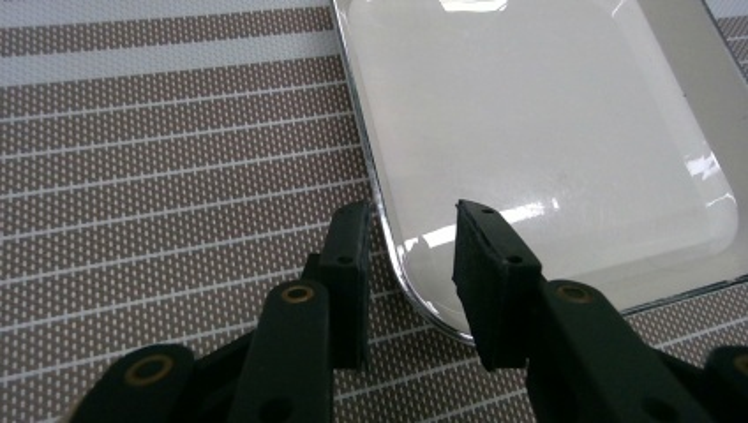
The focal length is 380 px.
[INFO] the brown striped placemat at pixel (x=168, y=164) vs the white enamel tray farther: white enamel tray
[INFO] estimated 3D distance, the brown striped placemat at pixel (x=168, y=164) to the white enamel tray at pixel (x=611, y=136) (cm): 16.0
